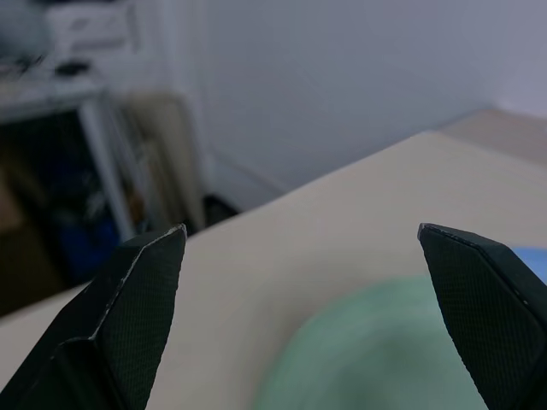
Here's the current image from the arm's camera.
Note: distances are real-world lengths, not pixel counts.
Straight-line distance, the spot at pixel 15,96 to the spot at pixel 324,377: 1082 millimetres.
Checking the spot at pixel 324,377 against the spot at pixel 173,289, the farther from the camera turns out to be the spot at pixel 324,377.
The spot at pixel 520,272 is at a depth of 69 millimetres.
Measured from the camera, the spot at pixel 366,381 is 168 millimetres away.
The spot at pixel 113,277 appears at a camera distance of 67 millimetres.
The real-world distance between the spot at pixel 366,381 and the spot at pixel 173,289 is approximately 125 millimetres.
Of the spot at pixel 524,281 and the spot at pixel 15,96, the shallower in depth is the spot at pixel 524,281.
